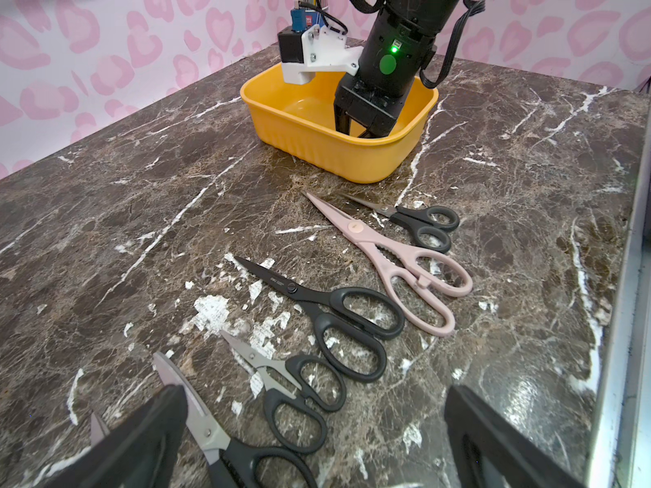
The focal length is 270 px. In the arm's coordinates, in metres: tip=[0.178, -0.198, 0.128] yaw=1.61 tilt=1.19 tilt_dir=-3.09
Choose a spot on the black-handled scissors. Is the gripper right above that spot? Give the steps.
Black-handled scissors: pixel (417, 219)
Going straight down, the gripper lands at: (322, 446)
Gap right in the picture ≈ 0.106 m
Gap up in the picture ≈ 0.188 m
Picture right, in the arm's axes = (cos(yaw), sin(yaw)) = (cos(1.61), sin(1.61)) = (-0.039, 0.999)
Picture up, in the arm's axes = (-sin(yaw), cos(yaw)) = (-0.999, -0.039)
Move = gap right * picture right + gap up * picture up = 0.106 * (-0.039, 0.999) + 0.188 * (-0.999, -0.039) = (-0.192, 0.099) m
New position = tip + move = (0.178, -0.198) + (-0.192, 0.099) = (-0.014, -0.099) m
Length of the move = sqrt((-0.192)^2 + 0.099^2) = 0.216 m
Lined up (within 0.02 m)? 0.216 >= 0.02, so no
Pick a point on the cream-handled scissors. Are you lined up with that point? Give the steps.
Cream-handled scissors: pixel (357, 231)
Going straight down, the gripper lands at: (322, 446)
Gap right in the picture ≈ 0.040 m
Gap up in the picture ≈ 0.172 m
Picture right, in the arm's axes = (cos(yaw), sin(yaw)) = (cos(1.61), sin(1.61)) = (-0.039, 0.999)
Picture up, in the arm's axes = (-sin(yaw), cos(yaw)) = (-0.999, -0.039)
Move = gap right * picture right + gap up * picture up = 0.040 * (-0.039, 0.999) + 0.172 * (-0.999, -0.039) = (-0.173, 0.033) m
New position = tip + move = (0.178, -0.198) + (-0.173, 0.033) = (0.005, -0.165) m
Length of the move = sqrt((-0.173)^2 + 0.033^2) = 0.176 m
Lined up (within 0.02 m)? 0.176 >= 0.02, so no
